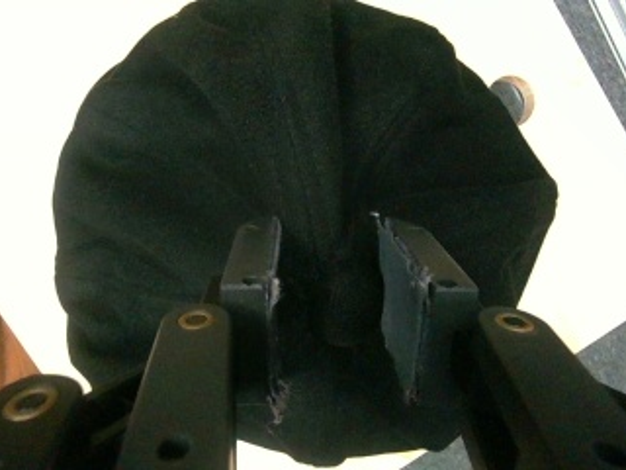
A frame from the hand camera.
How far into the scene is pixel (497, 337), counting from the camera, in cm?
6.8 centimetres
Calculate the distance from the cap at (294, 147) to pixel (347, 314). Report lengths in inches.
1.9 inches
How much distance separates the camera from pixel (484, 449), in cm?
6.8 centimetres
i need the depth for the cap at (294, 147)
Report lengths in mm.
123 millimetres
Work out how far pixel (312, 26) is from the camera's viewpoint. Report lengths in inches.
5.2 inches
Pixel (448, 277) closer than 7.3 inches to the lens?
yes
